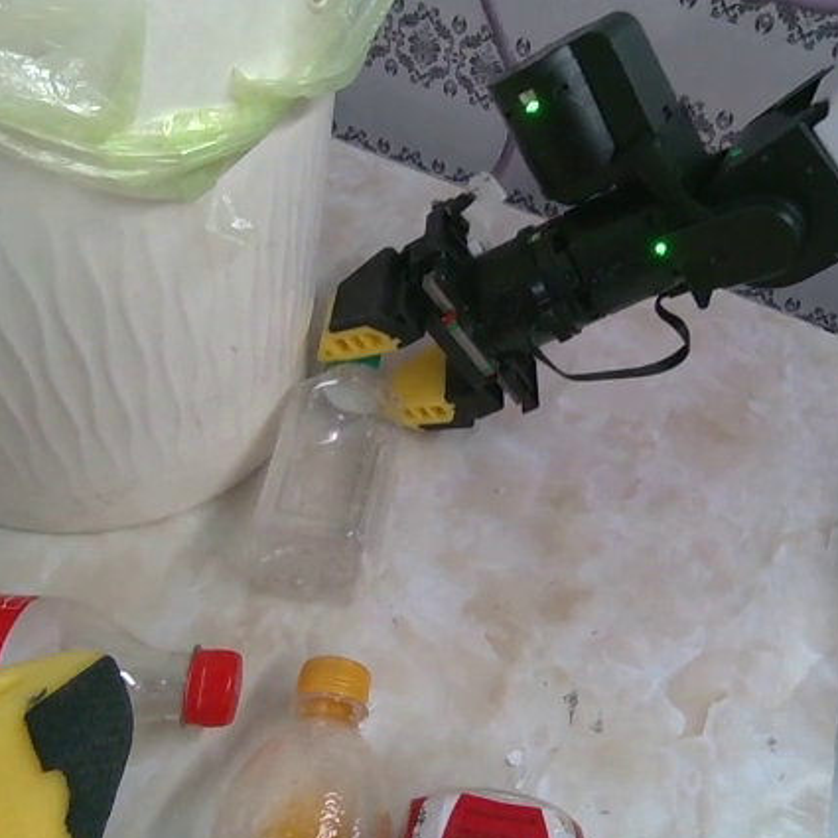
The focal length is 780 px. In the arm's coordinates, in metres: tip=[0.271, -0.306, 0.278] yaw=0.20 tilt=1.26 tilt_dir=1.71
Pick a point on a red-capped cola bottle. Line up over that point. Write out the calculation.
Red-capped cola bottle: pixel (6, 645)
Going straight down, the gripper lands: below the picture
Gap right in the picture ≈ -0.151 m
Gap up in the picture ≈ 0.098 m
Picture right, in the arm's axes = (cos(yaw), sin(yaw)) = (cos(0.20), sin(0.20)) = (0.980, 0.199)
Picture up, in the arm's axes = (-sin(yaw), cos(yaw)) = (-0.199, 0.980)
Move = gap right × picture right + gap up × picture up = -0.151 × (0.980, 0.199) + 0.098 × (-0.199, 0.980) = (-0.167, 0.066) m
New position = tip + move = (0.271, -0.306) + (-0.167, 0.066) = (0.104, -0.240) m
Distance to move = √((-0.167)² + 0.066²) = 0.180 m
Lined up before the move (within 0.02 m)? 0.180 ≥ 0.02, so no
